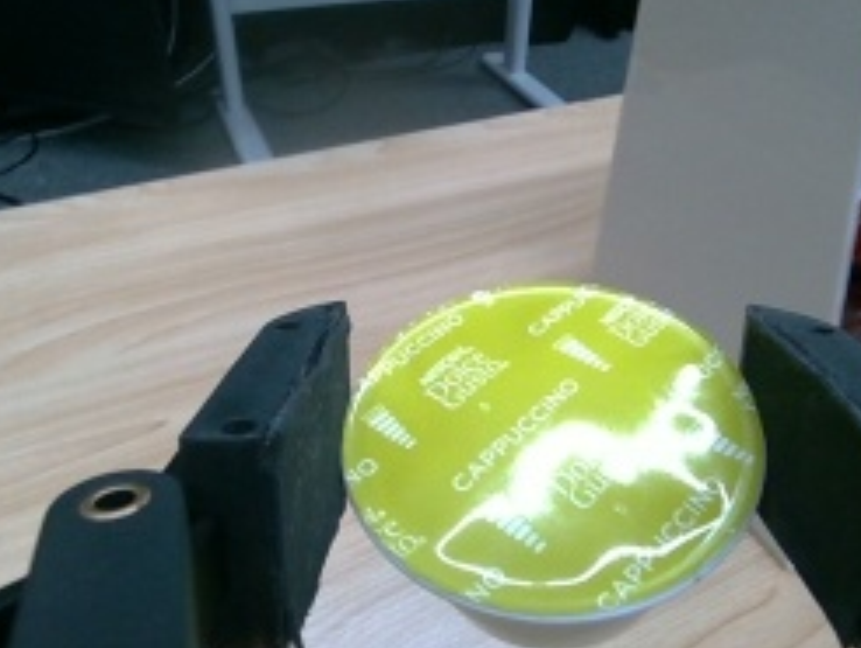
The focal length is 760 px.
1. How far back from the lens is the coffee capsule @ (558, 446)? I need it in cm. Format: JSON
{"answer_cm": 8.5}
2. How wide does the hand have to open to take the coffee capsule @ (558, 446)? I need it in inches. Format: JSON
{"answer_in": 1.9}
